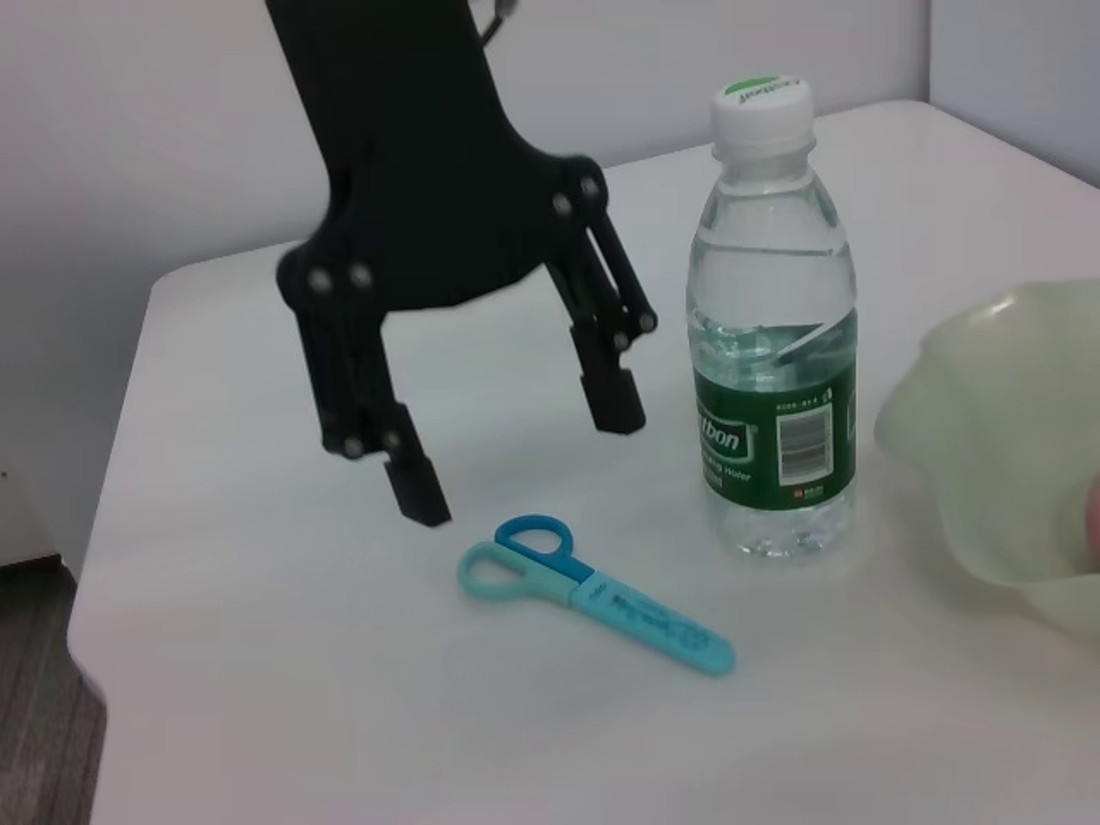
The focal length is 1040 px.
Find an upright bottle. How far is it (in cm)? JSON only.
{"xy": [772, 327], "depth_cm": 35.3}
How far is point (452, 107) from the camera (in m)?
0.238
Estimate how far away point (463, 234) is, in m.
0.251
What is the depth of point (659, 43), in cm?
77.3
